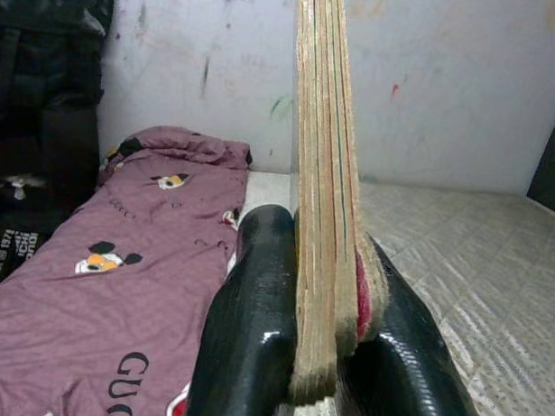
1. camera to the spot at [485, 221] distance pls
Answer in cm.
Looks like 132.7 cm.
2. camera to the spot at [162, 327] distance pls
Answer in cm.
Looks like 64.1 cm.
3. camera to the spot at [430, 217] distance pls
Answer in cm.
Looks like 130.4 cm.
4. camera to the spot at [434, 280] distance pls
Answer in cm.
Looks like 91.1 cm.
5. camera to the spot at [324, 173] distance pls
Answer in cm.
Looks like 7.4 cm.
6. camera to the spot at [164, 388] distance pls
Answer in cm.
Looks like 52.8 cm.
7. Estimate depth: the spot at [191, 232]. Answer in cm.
Maybe 95.2 cm.
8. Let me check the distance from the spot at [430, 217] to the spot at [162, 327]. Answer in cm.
Just about 101.4 cm.
